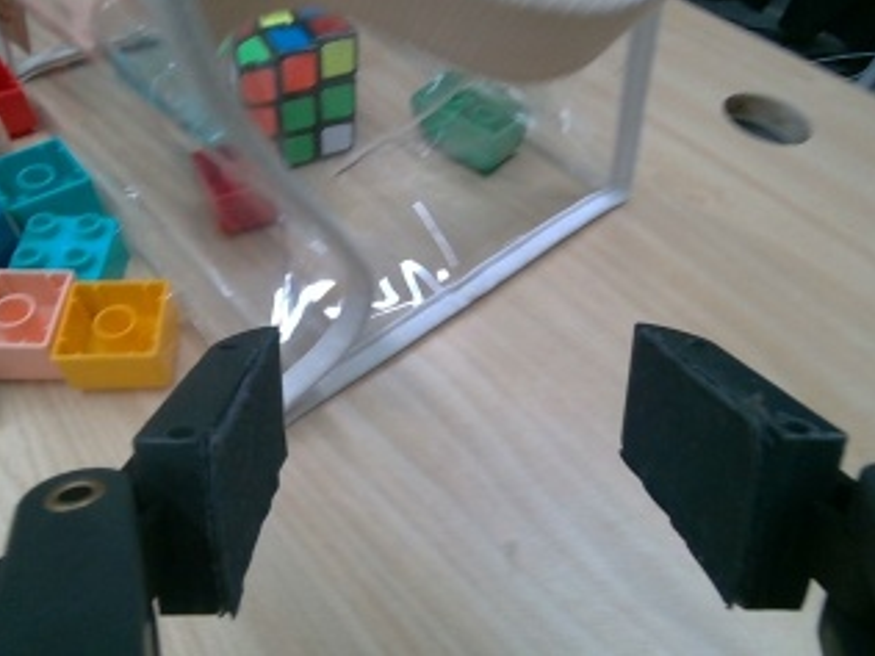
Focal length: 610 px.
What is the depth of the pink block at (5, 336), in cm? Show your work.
Real size ≈ 3.6 cm
Opposite edges: (3, 376), (9, 268)
Apparent size = √((9 − 3)² + (376 − 268)²) = 108 px
Depth = focal length × real size ÷ apparent size = 610 × 3.6 ÷ 108 = 20.3 cm
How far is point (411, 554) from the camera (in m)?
0.181
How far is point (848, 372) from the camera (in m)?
0.237
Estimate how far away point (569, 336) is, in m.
0.236
